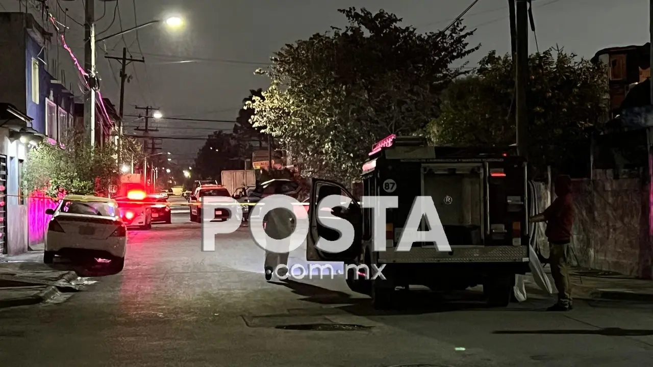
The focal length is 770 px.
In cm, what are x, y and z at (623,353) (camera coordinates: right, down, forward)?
(305, 174, 786)

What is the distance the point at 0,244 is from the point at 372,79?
14.4m

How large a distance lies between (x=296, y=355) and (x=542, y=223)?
10.7 meters

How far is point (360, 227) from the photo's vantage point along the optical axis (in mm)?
12047

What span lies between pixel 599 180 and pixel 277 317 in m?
7.90

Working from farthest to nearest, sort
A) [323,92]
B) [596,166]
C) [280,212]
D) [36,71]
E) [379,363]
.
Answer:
[323,92]
[36,71]
[596,166]
[280,212]
[379,363]

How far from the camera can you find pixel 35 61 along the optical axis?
927 inches

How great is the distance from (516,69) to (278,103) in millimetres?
16756

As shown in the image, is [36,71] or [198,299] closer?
[198,299]

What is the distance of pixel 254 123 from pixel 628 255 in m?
21.0

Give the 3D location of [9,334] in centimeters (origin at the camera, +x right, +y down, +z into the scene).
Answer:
(-387, 184, 937)

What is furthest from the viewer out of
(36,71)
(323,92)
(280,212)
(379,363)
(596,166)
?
(323,92)

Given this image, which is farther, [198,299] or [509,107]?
[509,107]

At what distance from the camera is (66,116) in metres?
30.8

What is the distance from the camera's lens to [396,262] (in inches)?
418

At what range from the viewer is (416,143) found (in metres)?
11.0

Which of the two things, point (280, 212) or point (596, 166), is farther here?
point (596, 166)

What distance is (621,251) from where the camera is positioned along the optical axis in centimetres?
1452

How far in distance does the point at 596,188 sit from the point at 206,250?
34.7 feet

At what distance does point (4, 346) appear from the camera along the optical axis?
854 cm

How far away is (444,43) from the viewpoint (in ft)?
98.9

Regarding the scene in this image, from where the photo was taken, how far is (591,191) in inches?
612

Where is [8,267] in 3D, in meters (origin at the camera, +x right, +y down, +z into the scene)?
(-6.76, 1.79, 16.30)
